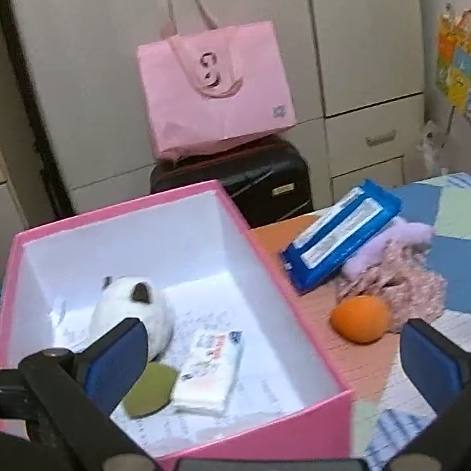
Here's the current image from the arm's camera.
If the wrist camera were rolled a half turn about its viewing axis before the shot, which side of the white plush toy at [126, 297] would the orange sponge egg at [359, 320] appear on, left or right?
left
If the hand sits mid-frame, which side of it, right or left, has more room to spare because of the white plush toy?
right
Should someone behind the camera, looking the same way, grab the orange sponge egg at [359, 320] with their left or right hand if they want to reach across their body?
left
